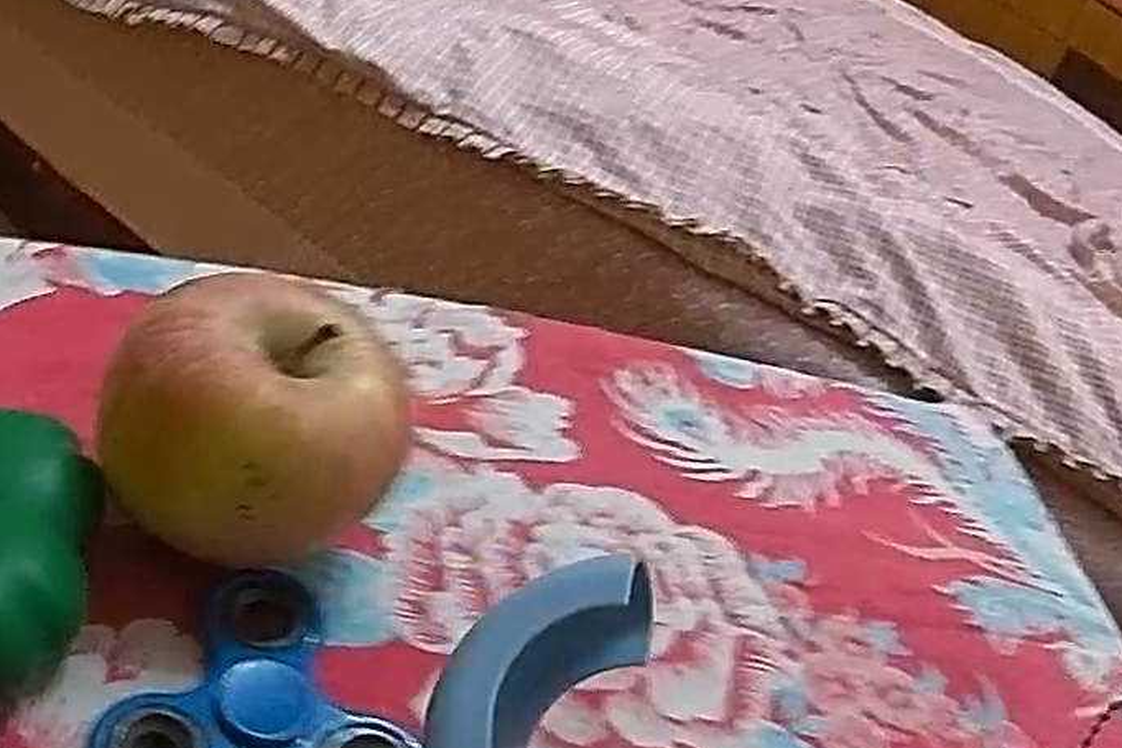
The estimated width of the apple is 7 centimeters.
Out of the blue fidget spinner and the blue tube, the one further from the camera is the blue fidget spinner.
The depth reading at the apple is 21 centimeters.
